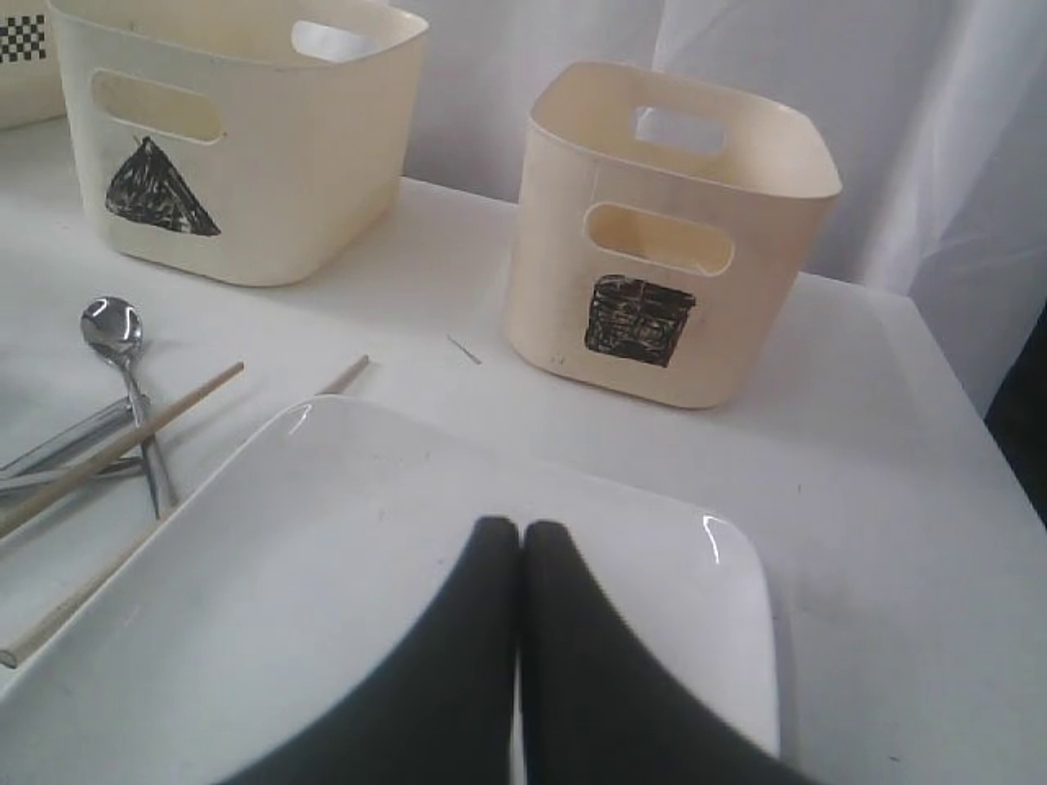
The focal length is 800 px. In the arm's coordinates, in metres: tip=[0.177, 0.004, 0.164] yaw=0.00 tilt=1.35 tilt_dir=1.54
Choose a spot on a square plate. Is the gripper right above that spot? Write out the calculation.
Square plate: pixel (326, 558)
Where the gripper would land: below the picture
Error right in the picture ≈ -0.055 m
Error up in the picture ≈ 0.153 m
Picture right, in the arm's axes = (cos(yaw), sin(yaw)) = (cos(0.00), sin(0.00)) = (1.000, 0.000)
Picture up, in the arm's axes = (-sin(yaw), cos(yaw)) = (0.000, 1.000)
Move = error right × picture right + error up × picture up = -0.055 × (1.000, 0.000) + 0.153 × (0.000, 1.000) = (-0.055, 0.153) m
New position = tip + move = (0.177, 0.004) + (-0.055, 0.153) = (0.122, 0.157) m
Length of the move = √((-0.055)² + 0.153²) = 0.163 m
Lined up (within 0.02 m)? 0.163 ≥ 0.02, so no
